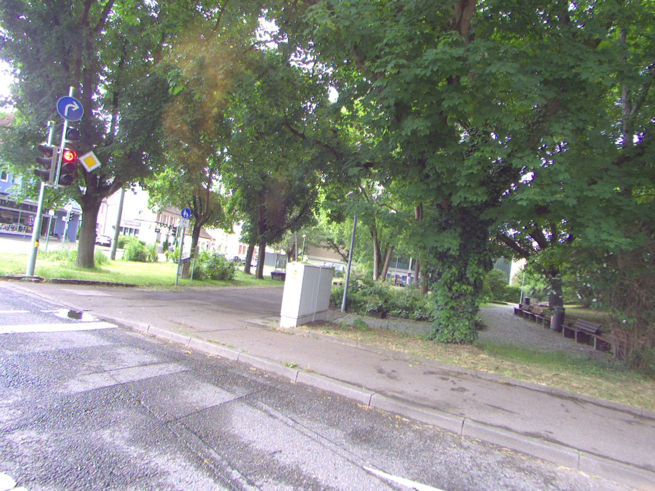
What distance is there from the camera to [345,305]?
14.4m

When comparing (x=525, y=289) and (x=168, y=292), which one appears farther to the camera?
(x=525, y=289)

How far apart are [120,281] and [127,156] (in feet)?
14.8

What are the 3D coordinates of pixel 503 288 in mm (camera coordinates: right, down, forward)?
(19135, 4503, 44110)

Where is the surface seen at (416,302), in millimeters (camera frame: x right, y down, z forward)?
(3876, 2406, 17497)

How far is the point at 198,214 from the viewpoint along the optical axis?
103 ft

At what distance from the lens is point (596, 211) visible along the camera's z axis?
6.30 m

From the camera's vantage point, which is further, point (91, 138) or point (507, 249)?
point (507, 249)

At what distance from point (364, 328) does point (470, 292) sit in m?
2.39

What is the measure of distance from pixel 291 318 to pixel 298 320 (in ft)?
0.55

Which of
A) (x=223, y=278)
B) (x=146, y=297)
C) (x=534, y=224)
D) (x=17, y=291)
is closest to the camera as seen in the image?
(x=534, y=224)

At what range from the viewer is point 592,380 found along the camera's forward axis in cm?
677

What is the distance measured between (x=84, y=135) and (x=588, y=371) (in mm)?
15761

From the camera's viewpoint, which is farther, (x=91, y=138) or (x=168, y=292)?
(x=91, y=138)

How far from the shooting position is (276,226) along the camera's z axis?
27.0 metres

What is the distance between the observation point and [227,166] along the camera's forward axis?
2733 cm

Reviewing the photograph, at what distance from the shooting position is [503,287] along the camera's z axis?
43.6 m

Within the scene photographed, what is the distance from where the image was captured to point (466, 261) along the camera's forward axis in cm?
852

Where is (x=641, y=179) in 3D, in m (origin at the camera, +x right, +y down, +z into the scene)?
(5.20, -1.04, 6.78)

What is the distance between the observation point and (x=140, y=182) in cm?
1506

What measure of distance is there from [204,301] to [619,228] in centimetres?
1012

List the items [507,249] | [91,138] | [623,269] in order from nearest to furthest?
[623,269], [91,138], [507,249]

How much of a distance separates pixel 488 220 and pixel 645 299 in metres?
3.26
